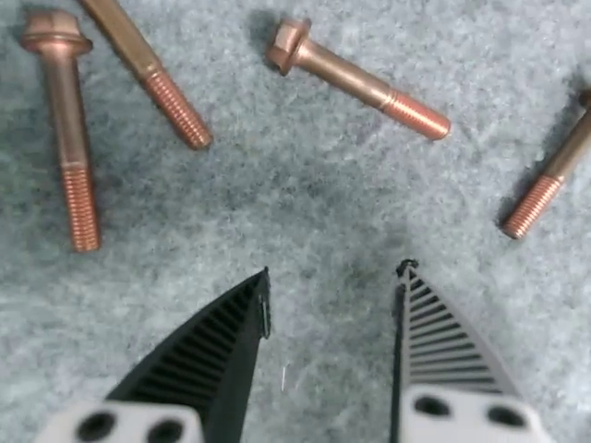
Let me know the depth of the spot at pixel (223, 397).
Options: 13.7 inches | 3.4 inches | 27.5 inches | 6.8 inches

3.4 inches

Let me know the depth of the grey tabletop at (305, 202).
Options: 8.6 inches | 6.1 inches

6.1 inches

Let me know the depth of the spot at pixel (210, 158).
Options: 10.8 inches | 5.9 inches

5.9 inches

